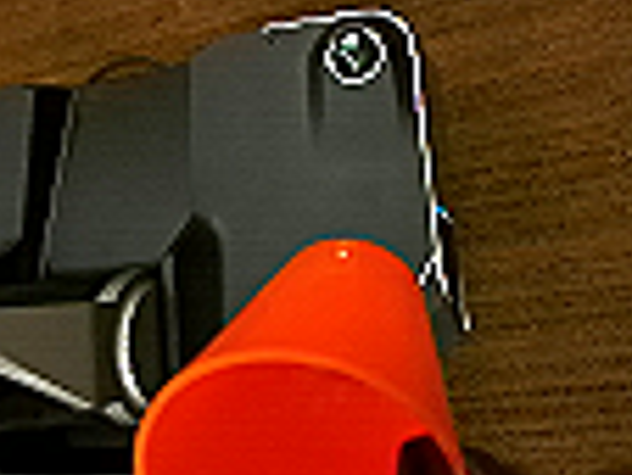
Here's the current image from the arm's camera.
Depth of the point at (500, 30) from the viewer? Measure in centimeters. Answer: approx. 68.4cm
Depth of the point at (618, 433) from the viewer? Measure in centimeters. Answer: approx. 64.0cm
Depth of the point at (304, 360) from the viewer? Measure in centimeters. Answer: approx. 12.1cm
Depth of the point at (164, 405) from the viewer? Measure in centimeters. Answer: approx. 13.6cm
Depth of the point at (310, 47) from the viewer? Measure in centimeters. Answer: approx. 48.9cm
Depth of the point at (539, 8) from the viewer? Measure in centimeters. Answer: approx. 58.8cm
